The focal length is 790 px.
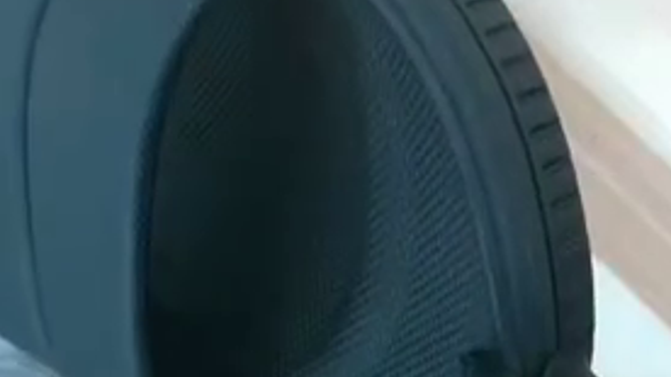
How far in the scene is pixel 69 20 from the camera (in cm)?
13.6

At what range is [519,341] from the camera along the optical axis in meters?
0.107

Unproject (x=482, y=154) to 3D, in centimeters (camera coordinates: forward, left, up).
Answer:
(11.2, -2.1, 0.5)

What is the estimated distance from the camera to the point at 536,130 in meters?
0.114

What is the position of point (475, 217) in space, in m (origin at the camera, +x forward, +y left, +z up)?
(0.113, -0.020, -0.004)

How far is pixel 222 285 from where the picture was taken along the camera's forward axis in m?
0.167

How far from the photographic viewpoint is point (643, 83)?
0.217 meters

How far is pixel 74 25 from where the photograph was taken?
136 mm

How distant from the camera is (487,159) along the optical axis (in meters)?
0.112

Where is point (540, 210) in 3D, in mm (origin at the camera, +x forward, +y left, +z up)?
(111, -30, -3)

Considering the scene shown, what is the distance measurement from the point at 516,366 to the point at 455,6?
5.4 cm

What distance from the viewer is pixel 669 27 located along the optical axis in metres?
0.210

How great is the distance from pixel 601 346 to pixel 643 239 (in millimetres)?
39

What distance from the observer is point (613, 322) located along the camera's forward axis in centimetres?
23.9
